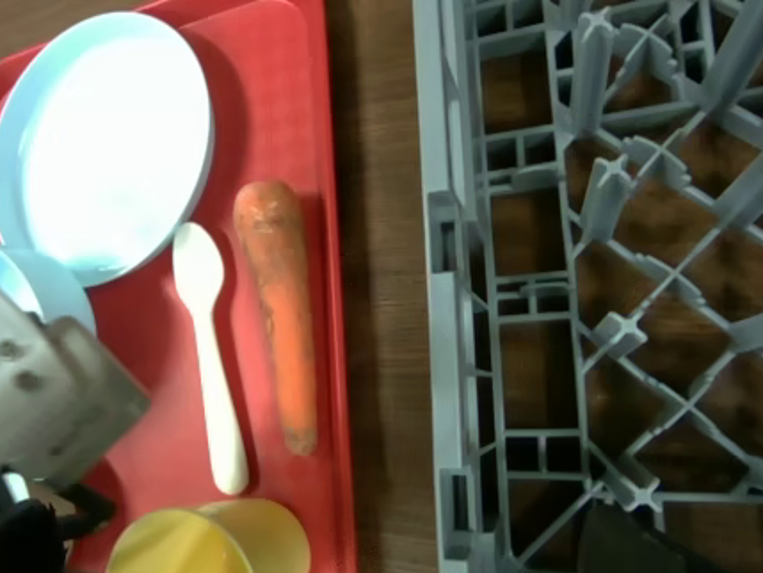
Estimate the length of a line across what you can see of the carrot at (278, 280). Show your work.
Real size ≈ 14.2 cm
Edges: (262, 183), (307, 453)
Size in the image = √((307 − 262)² + (453 − 183)²) = 274 px
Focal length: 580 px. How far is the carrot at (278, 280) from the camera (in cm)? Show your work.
Distance = focal length × real size ÷ size in the image = 580 × 14.2 ÷ 274 = 30.1 cm
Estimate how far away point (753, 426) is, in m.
0.236
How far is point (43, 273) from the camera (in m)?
0.330
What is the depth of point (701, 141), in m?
0.256
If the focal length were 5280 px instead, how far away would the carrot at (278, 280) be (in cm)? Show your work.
Distance = focal length × real size ÷ size in the image = 5280 × 14.2 ÷ 274 = 273.6 cm
